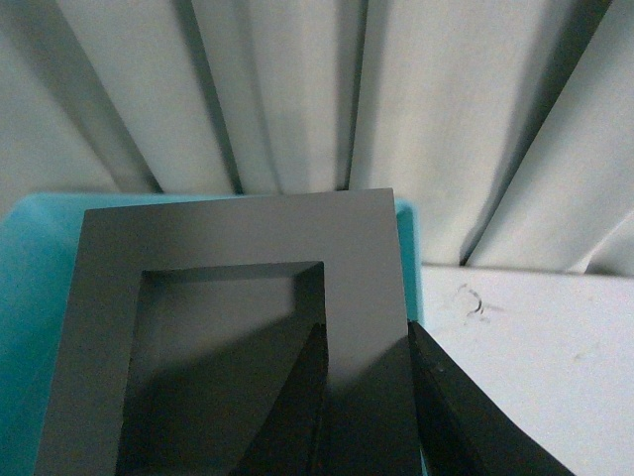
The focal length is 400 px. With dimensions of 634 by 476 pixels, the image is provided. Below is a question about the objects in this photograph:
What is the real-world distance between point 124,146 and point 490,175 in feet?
0.896

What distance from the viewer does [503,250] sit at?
32.8 centimetres

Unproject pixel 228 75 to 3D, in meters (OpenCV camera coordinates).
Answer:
(-0.050, -0.094, 0.222)

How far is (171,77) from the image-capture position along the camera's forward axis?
0.232 meters

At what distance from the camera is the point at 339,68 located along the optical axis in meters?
0.211

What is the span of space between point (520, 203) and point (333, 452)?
0.802ft

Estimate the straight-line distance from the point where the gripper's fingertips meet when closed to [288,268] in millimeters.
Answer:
23

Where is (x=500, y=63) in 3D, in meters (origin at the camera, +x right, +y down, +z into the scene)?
(0.095, -0.093, 0.203)

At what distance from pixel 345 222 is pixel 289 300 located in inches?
1.06

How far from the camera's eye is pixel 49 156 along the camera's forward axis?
305mm

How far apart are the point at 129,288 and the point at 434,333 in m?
0.267

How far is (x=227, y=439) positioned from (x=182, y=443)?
12mm

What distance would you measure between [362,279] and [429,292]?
0.262 meters

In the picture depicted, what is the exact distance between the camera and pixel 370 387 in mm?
87

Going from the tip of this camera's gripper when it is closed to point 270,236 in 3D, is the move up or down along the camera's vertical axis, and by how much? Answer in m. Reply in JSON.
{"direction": "up", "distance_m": 0.024}

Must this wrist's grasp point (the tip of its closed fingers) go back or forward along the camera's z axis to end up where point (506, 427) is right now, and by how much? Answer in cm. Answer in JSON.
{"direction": "back", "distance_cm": 3.6}

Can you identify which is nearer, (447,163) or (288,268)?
(288,268)

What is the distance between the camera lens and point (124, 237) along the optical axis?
11.1 cm

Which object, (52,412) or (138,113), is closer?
(52,412)

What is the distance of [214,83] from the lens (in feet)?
0.763

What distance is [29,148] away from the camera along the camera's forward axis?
29.8 cm

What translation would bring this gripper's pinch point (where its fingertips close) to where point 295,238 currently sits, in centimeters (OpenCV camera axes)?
(-1.4, -2.4, 0.3)

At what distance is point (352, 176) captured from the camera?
0.270 meters

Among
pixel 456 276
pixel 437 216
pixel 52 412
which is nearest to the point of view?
pixel 52 412

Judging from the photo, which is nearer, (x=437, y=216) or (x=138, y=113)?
(x=138, y=113)

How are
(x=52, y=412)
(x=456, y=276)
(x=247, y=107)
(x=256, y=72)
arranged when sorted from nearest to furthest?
(x=52, y=412) < (x=256, y=72) < (x=247, y=107) < (x=456, y=276)

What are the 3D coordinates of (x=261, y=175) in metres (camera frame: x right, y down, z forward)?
(-0.040, -0.048, 0.282)
